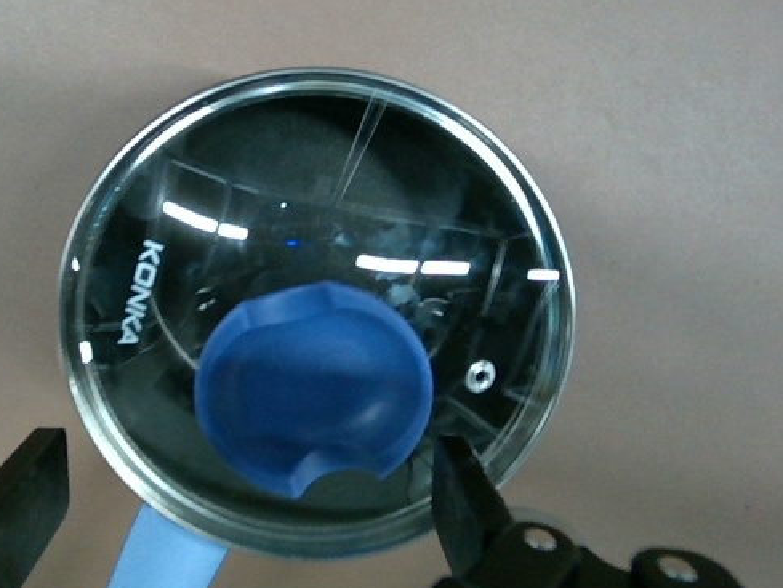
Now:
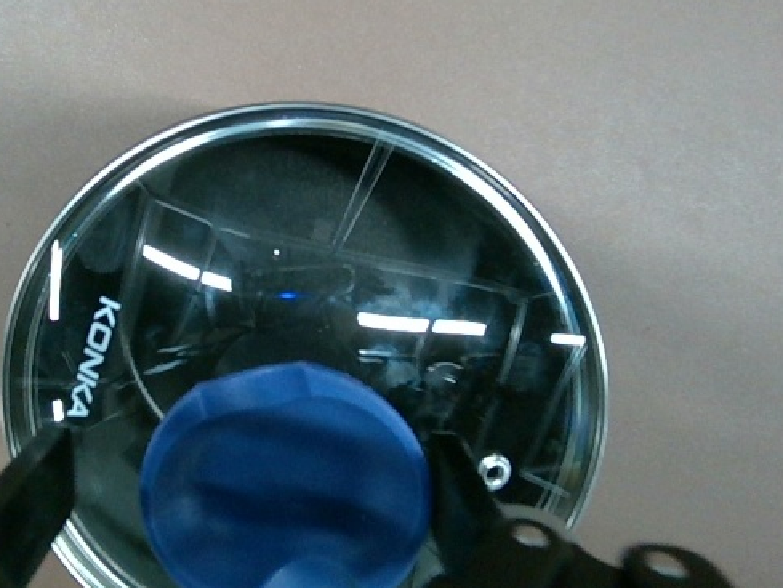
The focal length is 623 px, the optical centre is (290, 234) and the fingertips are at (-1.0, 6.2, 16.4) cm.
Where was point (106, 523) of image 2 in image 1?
[142, 445]
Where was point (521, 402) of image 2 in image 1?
[501, 332]
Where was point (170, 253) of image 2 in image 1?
[190, 209]
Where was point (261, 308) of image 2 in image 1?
[271, 253]
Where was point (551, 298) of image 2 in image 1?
[528, 238]
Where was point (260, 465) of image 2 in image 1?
[294, 365]
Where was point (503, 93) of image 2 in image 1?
[483, 54]
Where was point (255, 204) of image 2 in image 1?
[264, 161]
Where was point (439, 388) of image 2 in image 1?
[428, 321]
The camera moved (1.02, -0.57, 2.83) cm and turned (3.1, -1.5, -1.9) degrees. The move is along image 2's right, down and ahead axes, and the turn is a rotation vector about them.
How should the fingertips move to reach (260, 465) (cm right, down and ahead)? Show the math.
Match in image 1: (294, 365)
Lens distortion: small
Corrected for the turn = (294, 365) rotated by (-3.1, 1.5, 1.9) degrees = (306, 401)
Disparity in y = 401 - 465 = -64 px
Pixels from centre = 401 - 234 = 167 px
Depth = (focal length * move down - pixels from centre * move ahead) / disparity = (623 * (-0.57) - 167 * 2.83) / (-64) = (-355.11 - 472.61) / (-64) = -827.72 / (-64) = 12.9 cm
Right of the camera = (x - centre x) * depth / focal length = (260 - 290) * 12.9 / 623 = -0.6 cm
Down from the camera = (y - centre y) * depth / focal length = (465 - 234) * 12.9 / 623 = 4.8 cm
Offset = (right, down, depth) - fingertips = (-0.6, 4.8, 12.9) - (-1.0, 6.2, 16.4) = (0.4, -1.4, -3.5) cm
Between the fingers? maybe
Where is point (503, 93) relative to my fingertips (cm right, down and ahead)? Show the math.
Match in image 1: (483, 54)
Lens distortion: small
Corrected for the turn = (483, 54) rotated by (-3.1, 1.5, 1.9) degrees = (504, 95)
Disparity in y = 95 - 93 = 2 px, too small to triangulate
Estimated depth ~ 24.3 cm
Right of the camera = (x - centre x) * depth / focal length = (503 - 290) * 24.3 / 623 = 8.3 cm
Down from the camera = (y - centre y) * depth / focal length = (93 - 234) * 24.3 / 623 = -5.5 cm
Offset = (right, down, depth) - fingertips = (8.3, -5.5, 24.3) - (-1.0, 6.2, 16.4) = (9.3, -11.7, 7.9) cm
Between the fingers? no
